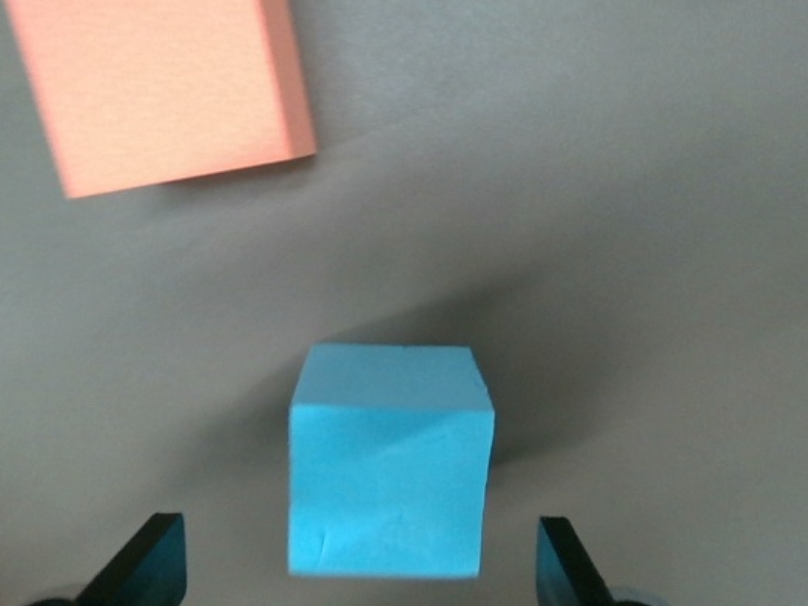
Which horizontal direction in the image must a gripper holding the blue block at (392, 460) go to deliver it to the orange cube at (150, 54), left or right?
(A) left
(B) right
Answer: A
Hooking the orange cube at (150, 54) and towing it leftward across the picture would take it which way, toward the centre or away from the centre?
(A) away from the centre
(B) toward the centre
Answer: A
